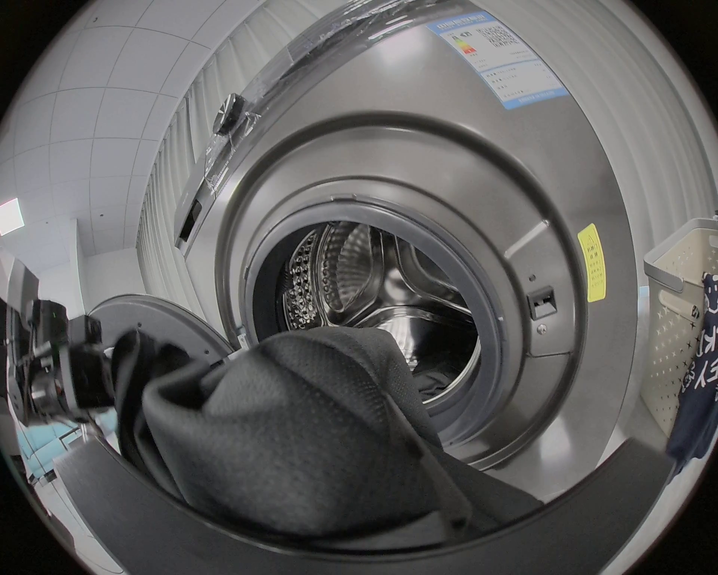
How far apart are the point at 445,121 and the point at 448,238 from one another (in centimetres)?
8.6

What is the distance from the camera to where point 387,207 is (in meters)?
0.142

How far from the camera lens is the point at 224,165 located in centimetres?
19.3

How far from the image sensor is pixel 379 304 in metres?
0.489

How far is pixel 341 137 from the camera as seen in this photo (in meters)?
0.141

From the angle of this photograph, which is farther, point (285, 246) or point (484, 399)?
point (285, 246)

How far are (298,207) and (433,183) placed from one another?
123mm

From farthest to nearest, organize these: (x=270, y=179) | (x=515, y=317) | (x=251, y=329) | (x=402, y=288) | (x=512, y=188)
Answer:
(x=402, y=288)
(x=251, y=329)
(x=270, y=179)
(x=515, y=317)
(x=512, y=188)

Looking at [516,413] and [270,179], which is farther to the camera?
[270,179]

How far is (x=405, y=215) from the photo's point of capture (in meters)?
0.138

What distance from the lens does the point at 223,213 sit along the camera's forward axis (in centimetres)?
21.8

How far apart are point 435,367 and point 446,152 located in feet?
1.069

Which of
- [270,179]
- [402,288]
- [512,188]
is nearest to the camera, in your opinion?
[512,188]

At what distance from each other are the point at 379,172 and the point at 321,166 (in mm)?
57

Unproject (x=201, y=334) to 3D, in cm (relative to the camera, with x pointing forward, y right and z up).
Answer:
(24.6, -24.8, -7.4)

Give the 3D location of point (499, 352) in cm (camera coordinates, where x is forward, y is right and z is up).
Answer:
(13.0, 11.1, -5.2)

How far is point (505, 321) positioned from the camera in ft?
0.406

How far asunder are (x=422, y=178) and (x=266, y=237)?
168 millimetres

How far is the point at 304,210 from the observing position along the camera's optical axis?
171mm

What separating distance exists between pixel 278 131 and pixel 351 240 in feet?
1.145

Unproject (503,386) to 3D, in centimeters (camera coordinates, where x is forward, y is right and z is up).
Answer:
(13.4, 12.5, -8.7)

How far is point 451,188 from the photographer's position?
12.3 centimetres

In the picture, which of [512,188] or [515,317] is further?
[515,317]
